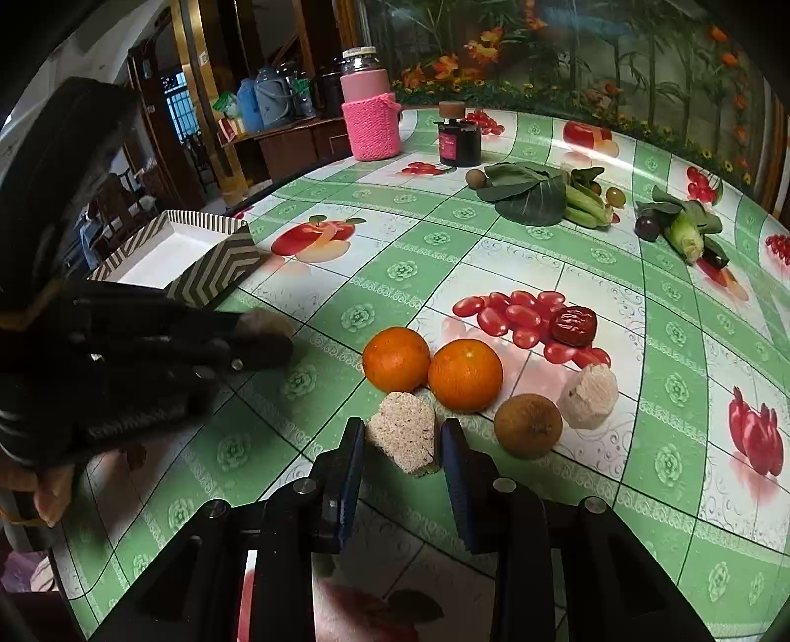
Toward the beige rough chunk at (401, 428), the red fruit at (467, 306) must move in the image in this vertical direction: down.
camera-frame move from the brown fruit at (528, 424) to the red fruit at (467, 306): 0 inches left, 2 inches up and 3 inches forward
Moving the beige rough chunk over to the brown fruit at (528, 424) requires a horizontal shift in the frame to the right.
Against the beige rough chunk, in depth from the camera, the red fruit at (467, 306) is farther.
